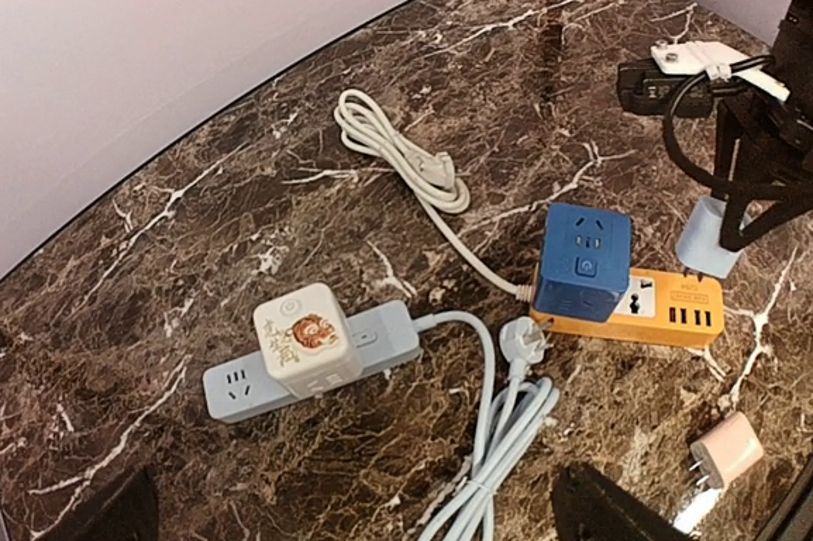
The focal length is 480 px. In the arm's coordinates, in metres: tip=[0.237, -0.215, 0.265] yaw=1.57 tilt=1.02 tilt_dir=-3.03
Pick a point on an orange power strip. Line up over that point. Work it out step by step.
Orange power strip: pixel (667, 309)
Spot straight below the gripper: (426, 519)
Error right in the image ~ 0.194 m
Error up in the image ~ 0.122 m
Image right, in the arm's axes = (cos(yaw), sin(yaw)) = (cos(1.57), sin(1.57)) = (0.001, 1.000)
Image up, in the arm's axes = (-sin(yaw), cos(yaw)) = (-1.000, 0.001)
Move = error right * image right + error up * image up = 0.194 * (0.001, 1.000) + 0.122 * (-1.000, 0.001) = (-0.122, 0.194) m
Target = tip + move = (0.237, -0.215) + (-0.122, 0.194) = (0.115, -0.021) m
Distance to move = sqrt((-0.122)**2 + 0.194**2) = 0.229 m
Lined up before the move (within 0.02 m)? 0.229 >= 0.02, so no
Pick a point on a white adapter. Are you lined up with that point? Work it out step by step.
White adapter: pixel (310, 355)
Spot straight below the gripper: (426, 519)
Error right in the image ~ -0.063 m
Error up in the image ~ 0.102 m
Image right, in the arm's axes = (cos(yaw), sin(yaw)) = (cos(1.57), sin(1.57)) = (0.001, 1.000)
Image up, in the arm's axes = (-sin(yaw), cos(yaw)) = (-1.000, 0.001)
Move = error right * image right + error up * image up = -0.063 * (0.001, 1.000) + 0.102 * (-1.000, 0.001) = (-0.102, -0.063) m
Target = tip + move = (0.237, -0.215) + (-0.102, -0.063) = (0.135, -0.278) m
Distance to move = sqrt((-0.102)**2 + (-0.063)**2) = 0.120 m
Lined up (within 0.02 m)? 0.120 >= 0.02, so no
